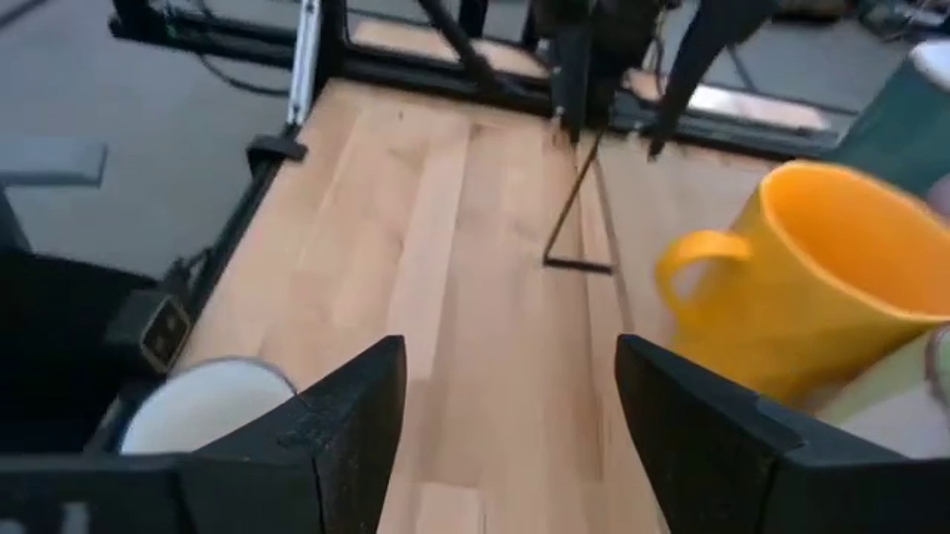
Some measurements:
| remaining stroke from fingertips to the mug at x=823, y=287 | 71 mm. |
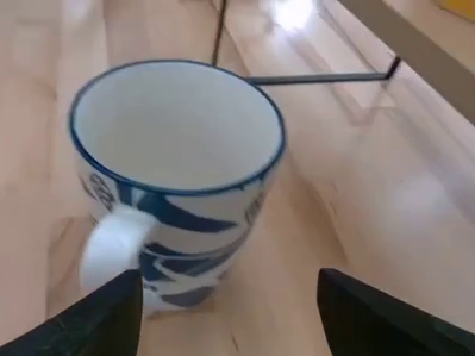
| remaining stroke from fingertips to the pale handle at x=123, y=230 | 24 mm. |
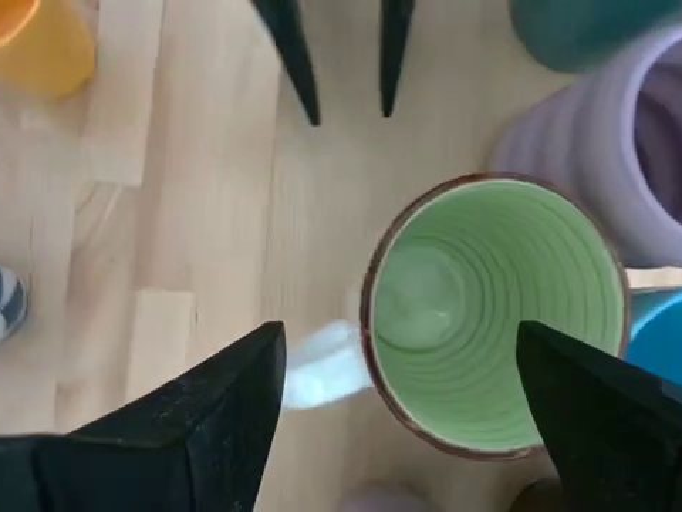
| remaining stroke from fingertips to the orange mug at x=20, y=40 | 197 mm. |
